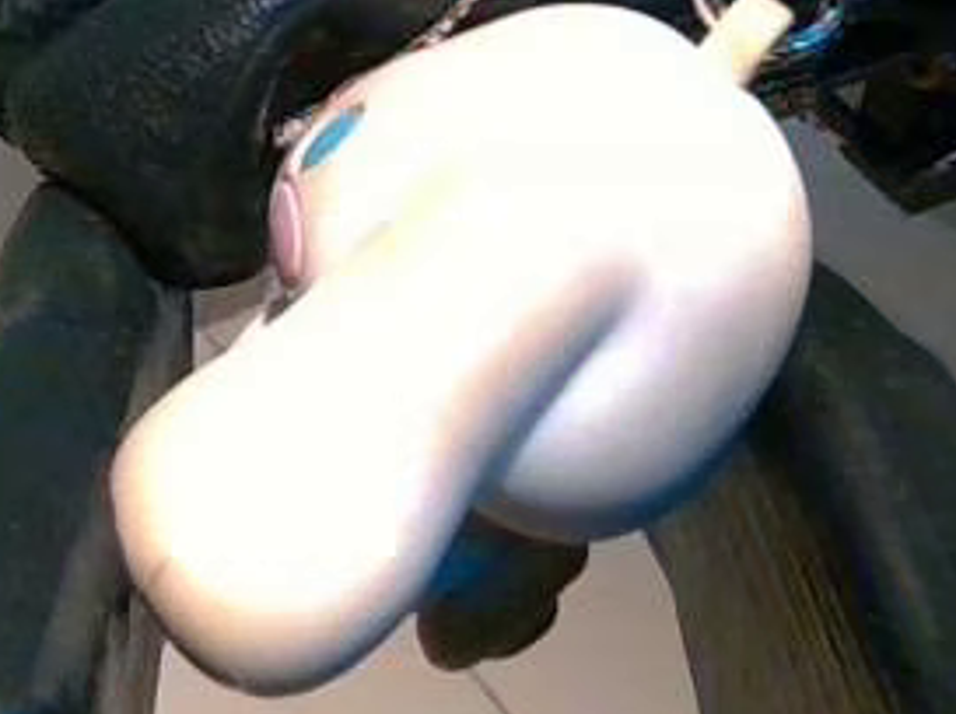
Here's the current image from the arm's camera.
how wide would u say the white figure charm at (537, 225) is
(Unit: millimetres) No need to be exact.
Answer:
about 37 millimeters
